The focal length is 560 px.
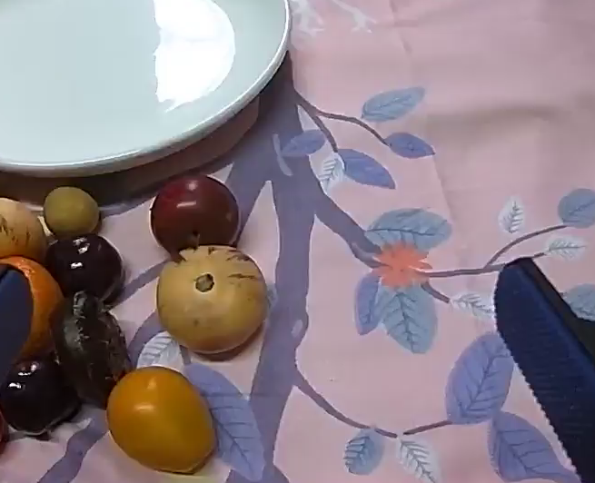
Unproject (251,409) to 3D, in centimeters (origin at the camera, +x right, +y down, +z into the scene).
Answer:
(-1.8, 7.1, 22.6)

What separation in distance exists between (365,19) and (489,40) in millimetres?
90

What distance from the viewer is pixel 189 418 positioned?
0.195 meters

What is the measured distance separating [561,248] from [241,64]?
21.4cm

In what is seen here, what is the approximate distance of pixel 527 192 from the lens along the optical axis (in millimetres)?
288

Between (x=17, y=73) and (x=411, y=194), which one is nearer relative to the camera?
(x=411, y=194)

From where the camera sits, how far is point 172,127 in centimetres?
30.0

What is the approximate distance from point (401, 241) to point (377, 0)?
20.7cm

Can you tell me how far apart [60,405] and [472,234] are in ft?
0.672

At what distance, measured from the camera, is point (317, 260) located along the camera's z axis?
26.7 cm

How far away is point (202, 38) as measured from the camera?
1.135ft

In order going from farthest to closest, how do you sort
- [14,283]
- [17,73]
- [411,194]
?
[17,73] > [411,194] > [14,283]

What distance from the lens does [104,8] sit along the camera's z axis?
0.361 meters

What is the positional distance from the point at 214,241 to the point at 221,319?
41 mm

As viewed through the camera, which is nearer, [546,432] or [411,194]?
[546,432]

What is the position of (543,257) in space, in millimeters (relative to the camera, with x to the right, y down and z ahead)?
(123, 13, 264)

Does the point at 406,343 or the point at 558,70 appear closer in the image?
the point at 406,343

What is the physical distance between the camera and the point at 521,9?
1.239 ft

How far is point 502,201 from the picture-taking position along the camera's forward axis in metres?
0.285

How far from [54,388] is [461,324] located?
0.173m

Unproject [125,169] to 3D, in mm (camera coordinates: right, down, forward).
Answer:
(-85, -34, 268)

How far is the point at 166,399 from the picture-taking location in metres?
0.194

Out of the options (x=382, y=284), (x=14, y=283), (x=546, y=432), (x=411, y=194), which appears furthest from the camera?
(x=411, y=194)
